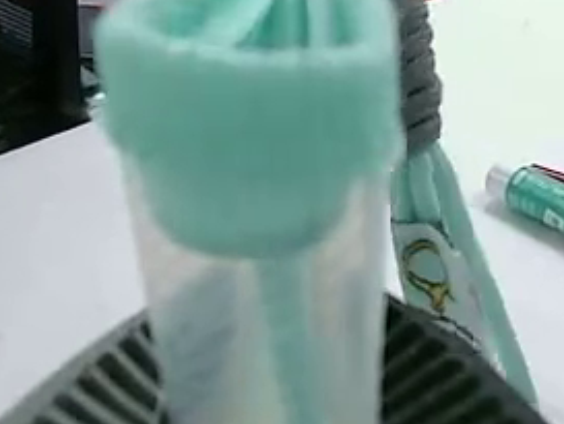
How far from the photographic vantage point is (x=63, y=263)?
0.421 meters

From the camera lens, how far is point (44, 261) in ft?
1.386

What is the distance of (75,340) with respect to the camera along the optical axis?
0.377 meters

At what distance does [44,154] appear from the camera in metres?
0.503

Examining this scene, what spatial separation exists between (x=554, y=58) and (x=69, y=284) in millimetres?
310

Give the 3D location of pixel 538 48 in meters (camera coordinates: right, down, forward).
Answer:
(0.156, -0.099, 0.557)

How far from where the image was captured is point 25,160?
49.9cm

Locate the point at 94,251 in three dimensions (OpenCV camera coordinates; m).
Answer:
(-0.084, 0.017, 0.425)

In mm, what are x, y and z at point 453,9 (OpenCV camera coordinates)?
(116, -136, 618)

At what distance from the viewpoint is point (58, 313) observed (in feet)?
1.289

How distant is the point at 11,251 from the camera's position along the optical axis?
17.05 inches

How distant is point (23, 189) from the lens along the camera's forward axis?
47.6cm

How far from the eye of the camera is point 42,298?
1.319ft
